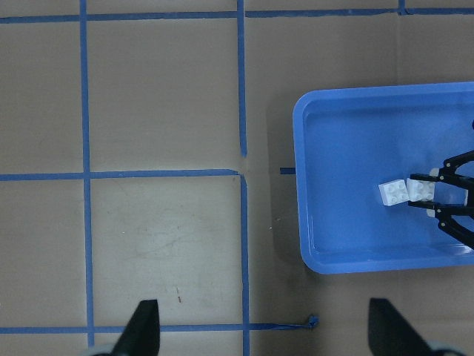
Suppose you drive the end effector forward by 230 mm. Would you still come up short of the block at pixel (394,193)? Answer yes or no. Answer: yes
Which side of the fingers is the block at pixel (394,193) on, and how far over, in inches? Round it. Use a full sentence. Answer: Seen from the wrist camera, the block at pixel (394,193) is offset from the fingertips by 8 in to the right.
